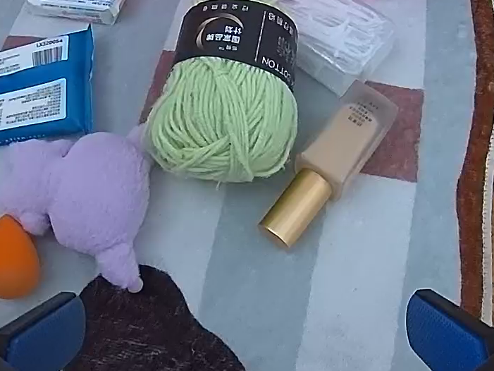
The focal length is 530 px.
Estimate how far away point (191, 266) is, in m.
0.32
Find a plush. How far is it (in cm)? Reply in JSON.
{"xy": [88, 195], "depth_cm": 29.7}
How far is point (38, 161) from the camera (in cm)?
31.0
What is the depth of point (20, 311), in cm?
31.0
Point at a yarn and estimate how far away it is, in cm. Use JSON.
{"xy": [225, 106], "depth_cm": 26.8}
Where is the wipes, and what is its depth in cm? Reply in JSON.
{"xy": [17, 103], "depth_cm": 34.0}
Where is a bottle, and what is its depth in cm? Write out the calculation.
Pixel: (332, 162)
Opposite edges: (305, 149), (347, 181)
Apparent size = √((347 - 305)² + (181 - 149)²) = 53 px
Physical size ≈ 3.1 cm
Distance = focal length · physical size / apparent size = 530 · 3.1 / 53 = 31.0 cm
